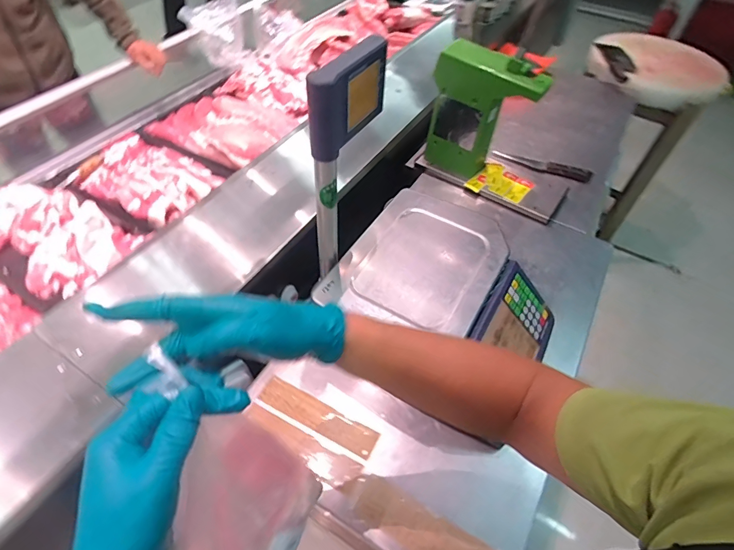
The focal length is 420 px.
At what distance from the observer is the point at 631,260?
1.96 meters

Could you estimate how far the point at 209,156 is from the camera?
1.34 metres

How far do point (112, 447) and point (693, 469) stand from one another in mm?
350

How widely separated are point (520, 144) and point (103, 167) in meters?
1.28

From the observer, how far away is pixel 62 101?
4.549ft

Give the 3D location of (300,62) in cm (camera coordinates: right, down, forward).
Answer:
(-25.7, -82.5, 161.3)

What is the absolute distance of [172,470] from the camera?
10.36 inches

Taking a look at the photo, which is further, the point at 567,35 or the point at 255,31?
the point at 567,35

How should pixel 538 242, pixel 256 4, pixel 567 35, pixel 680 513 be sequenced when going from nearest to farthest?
pixel 680 513, pixel 538 242, pixel 256 4, pixel 567 35

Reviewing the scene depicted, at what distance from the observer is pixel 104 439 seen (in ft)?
0.86

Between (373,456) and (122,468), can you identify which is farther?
(373,456)

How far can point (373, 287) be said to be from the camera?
714 millimetres

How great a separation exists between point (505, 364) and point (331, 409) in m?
0.40

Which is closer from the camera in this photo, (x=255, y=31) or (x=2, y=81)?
(x=2, y=81)

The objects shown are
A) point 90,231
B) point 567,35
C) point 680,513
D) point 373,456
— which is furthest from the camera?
point 567,35

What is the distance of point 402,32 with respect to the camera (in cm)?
178.3

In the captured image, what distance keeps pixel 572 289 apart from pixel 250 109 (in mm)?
1104

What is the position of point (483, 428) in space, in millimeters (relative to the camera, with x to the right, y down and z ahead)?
(115, 152, 412)

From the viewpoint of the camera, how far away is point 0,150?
1283 mm

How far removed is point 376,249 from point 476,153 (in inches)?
18.16

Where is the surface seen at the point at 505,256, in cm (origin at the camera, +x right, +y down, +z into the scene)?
(25.3, -3.4, 75.8)

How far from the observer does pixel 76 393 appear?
0.63 m

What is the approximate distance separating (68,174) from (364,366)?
51.98 inches
